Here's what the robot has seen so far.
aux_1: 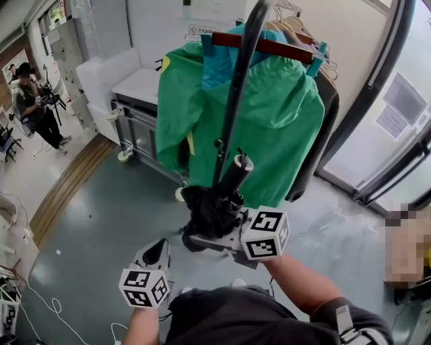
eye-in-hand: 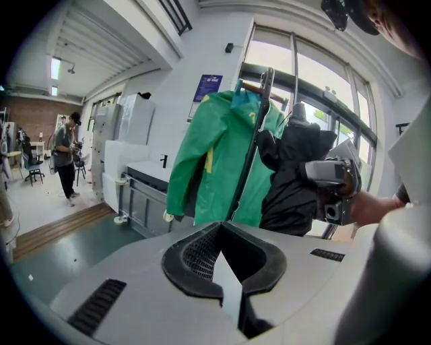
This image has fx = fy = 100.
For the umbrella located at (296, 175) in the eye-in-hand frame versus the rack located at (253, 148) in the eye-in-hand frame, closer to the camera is the umbrella.
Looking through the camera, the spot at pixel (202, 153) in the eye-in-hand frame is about thirty-six centimetres away.
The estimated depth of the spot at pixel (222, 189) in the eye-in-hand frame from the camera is forty-two centimetres.
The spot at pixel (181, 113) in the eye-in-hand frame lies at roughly one hundred twenty-four centimetres from the camera.
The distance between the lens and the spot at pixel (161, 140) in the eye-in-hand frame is one hundred thirty-four centimetres.
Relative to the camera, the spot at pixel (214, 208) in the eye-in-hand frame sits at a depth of forty-two centimetres.
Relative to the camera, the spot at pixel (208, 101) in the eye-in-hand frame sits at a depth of thirty-seven centimetres.
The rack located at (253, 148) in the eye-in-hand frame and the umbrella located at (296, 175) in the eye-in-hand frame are nineteen centimetres apart.
